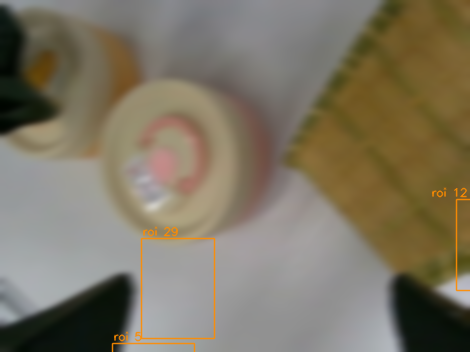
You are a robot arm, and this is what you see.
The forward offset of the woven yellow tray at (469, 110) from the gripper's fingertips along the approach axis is 0.150 meters.
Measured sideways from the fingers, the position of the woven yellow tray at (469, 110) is 0.132 meters right.
